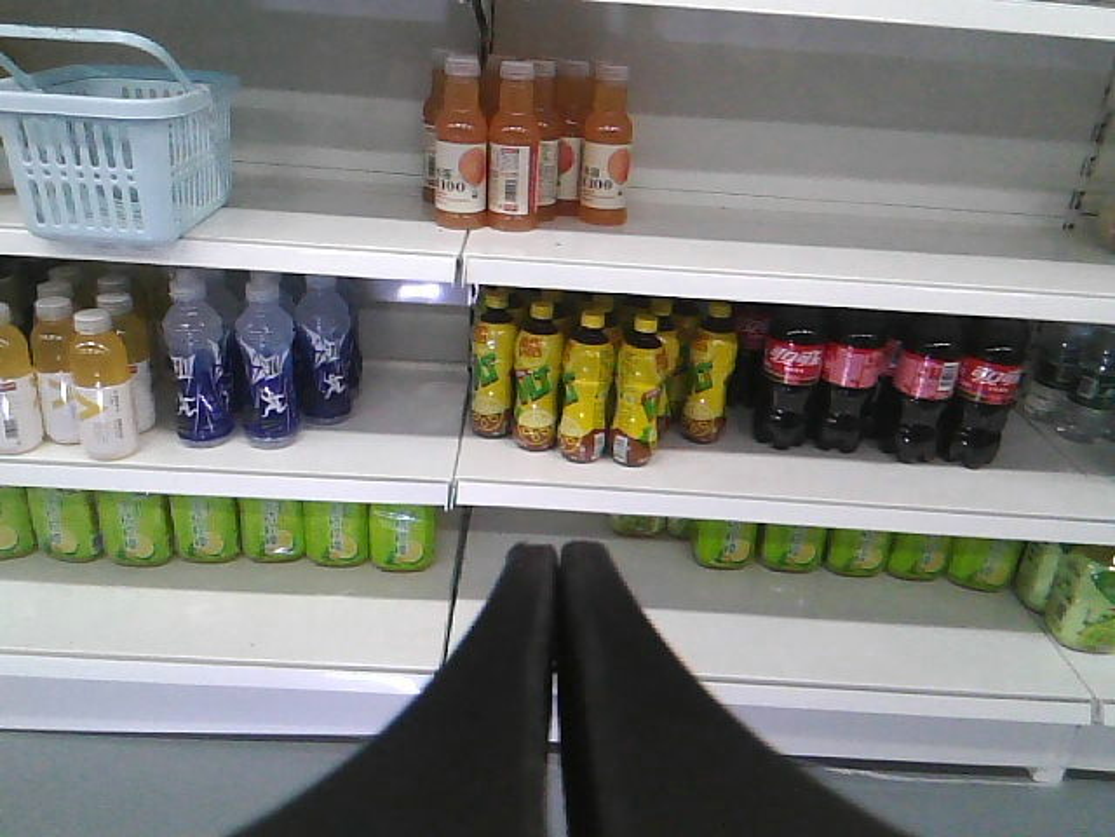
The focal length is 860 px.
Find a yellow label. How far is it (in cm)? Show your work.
Position in the image: (640, 365)
Endpoints: (635, 439), (641, 350)
Apparent size = sqrt((641 - 635)^2 + (439 - 350)^2) = 89 px
True size ≈ 12.0 cm
Depth = focal length * true size / apparent size = 860 * 12.0 / 89 = 116.0 cm
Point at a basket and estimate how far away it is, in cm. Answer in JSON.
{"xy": [117, 149], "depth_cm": 85.5}
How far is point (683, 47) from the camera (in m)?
1.21
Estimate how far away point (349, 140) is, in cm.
125.3
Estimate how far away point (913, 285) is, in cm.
98.3
